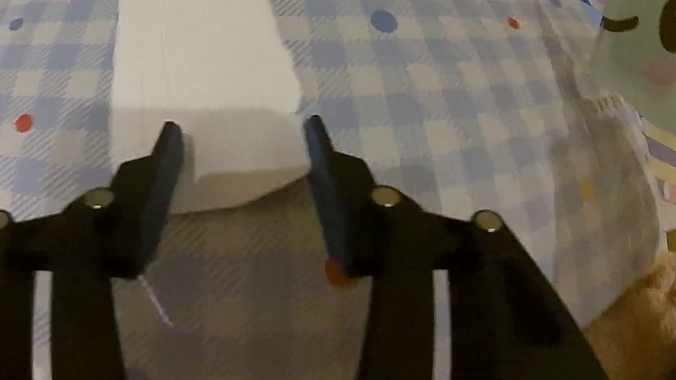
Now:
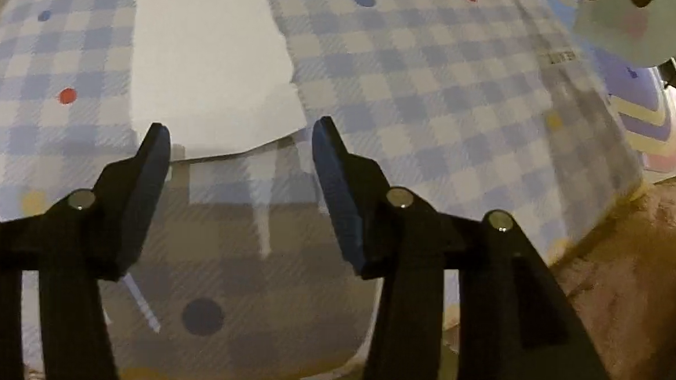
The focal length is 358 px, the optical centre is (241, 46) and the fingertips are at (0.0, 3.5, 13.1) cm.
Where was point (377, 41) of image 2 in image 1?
[391, 77]
